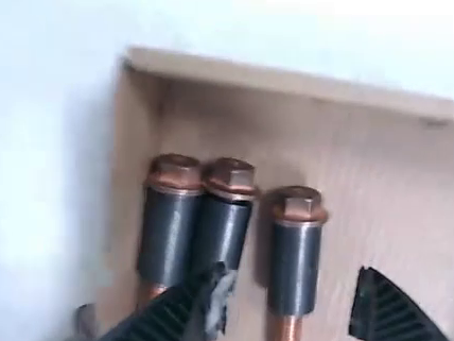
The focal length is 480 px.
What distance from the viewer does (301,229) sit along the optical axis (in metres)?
0.16

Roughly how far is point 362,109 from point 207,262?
0.247 ft

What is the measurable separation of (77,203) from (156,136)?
0.145 feet

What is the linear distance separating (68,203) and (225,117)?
0.07 meters

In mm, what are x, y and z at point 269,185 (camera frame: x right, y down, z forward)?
(16, 5, 172)

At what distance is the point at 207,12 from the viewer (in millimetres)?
164

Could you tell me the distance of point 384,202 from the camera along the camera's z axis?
17.1 cm

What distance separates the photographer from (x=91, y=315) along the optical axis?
187 mm

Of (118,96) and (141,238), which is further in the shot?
(141,238)

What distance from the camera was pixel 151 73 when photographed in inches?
5.71

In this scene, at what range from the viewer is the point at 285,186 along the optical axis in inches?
6.78

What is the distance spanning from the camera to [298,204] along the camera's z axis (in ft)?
0.52

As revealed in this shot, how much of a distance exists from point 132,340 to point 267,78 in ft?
0.22

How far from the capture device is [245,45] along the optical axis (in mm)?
164

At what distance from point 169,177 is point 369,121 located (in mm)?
72

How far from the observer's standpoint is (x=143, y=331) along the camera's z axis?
10.3cm

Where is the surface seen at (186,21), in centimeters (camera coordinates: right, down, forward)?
(-1.3, -5.0, 16.5)

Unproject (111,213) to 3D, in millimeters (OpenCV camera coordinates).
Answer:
(-32, 12, 137)

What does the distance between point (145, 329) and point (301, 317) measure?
89 millimetres

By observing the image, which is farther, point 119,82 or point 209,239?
point 209,239
